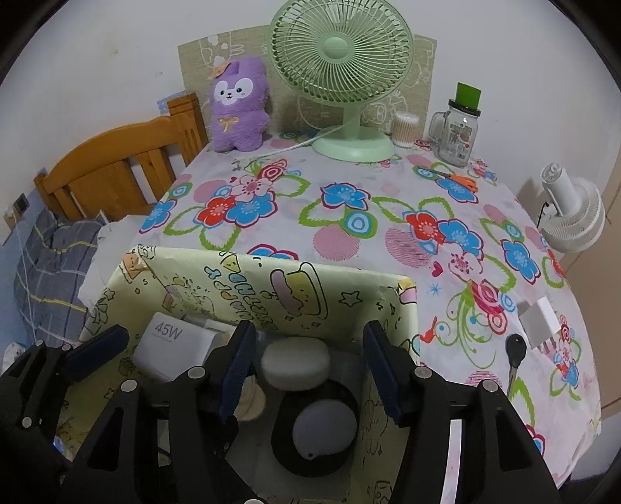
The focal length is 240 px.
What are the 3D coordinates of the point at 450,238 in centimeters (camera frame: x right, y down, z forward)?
(18.5, -3.6, 27.3)

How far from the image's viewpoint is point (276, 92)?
0.44m

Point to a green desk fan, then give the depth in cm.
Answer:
(342,78), 25.9 cm

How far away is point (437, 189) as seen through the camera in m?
0.34

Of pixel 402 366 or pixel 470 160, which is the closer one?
pixel 402 366

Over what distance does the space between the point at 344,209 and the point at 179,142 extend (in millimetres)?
478

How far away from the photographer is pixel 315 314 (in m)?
0.15

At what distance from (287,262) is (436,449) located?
0.362 feet

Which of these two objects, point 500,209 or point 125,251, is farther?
point 125,251

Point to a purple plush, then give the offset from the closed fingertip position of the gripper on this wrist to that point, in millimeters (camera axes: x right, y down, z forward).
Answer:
[238, 104], offset (-138, -355, 250)

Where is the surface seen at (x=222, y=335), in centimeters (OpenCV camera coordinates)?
(-5.7, 4.7, 14.7)

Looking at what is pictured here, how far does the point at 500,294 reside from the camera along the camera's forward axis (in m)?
0.21

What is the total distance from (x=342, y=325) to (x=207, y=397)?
106 mm

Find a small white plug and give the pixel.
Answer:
(539, 321)

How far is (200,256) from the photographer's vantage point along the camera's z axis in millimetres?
135

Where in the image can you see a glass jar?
(458,131)

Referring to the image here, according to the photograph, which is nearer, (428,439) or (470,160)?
(428,439)

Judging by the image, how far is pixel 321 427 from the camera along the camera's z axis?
0.13 meters

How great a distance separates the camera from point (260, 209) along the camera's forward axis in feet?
1.04

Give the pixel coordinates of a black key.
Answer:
[514, 355]

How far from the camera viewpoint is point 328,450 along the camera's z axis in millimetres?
116

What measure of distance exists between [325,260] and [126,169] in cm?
71.4

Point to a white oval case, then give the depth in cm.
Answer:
(294, 362), 15.3 cm
